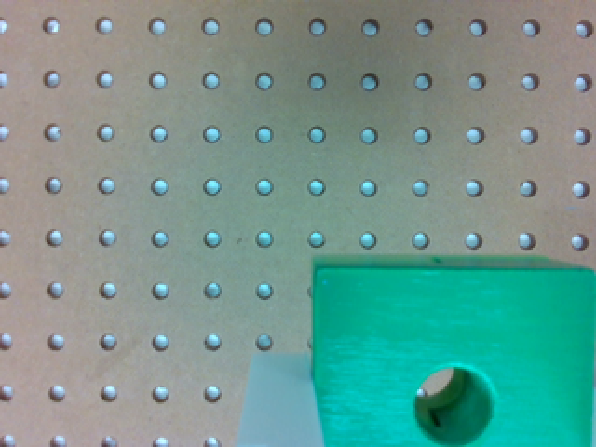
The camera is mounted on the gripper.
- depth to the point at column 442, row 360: 4.7 inches.
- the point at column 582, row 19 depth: 10.7 inches.
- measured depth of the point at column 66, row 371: 11.1 inches.
